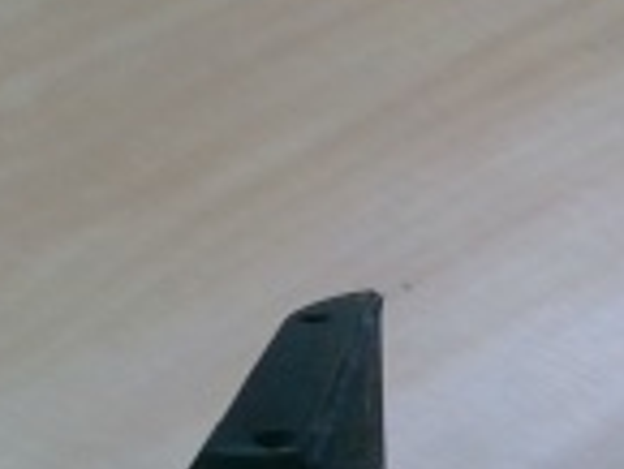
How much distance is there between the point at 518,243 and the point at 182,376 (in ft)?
0.246

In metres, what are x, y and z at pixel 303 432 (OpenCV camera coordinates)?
(-0.001, 0.016, 0.077)

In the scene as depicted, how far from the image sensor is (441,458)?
0.561 feet

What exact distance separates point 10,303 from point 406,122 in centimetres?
9.7

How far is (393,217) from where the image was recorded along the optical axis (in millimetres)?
210

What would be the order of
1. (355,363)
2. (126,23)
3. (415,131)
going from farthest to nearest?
(126,23)
(415,131)
(355,363)

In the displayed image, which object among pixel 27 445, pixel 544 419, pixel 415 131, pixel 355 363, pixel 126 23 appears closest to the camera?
pixel 355 363

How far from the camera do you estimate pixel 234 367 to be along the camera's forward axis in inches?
7.60

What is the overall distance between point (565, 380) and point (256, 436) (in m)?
0.112

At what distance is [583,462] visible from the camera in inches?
6.47

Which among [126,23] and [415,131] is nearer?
[415,131]

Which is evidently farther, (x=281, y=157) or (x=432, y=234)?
(x=281, y=157)

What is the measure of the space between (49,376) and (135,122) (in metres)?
0.072

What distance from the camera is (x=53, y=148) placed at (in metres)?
0.244

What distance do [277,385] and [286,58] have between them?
17.4cm

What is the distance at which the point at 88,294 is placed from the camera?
0.213 metres

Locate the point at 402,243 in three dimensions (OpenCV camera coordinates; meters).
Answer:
(0.020, 0.002, 0.205)

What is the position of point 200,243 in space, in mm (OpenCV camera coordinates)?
(-24, 2, 216)

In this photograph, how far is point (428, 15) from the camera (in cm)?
25.1

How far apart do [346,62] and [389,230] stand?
58mm

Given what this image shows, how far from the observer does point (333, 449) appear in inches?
3.17

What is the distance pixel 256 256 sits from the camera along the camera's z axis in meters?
0.211

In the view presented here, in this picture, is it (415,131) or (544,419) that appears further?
(415,131)
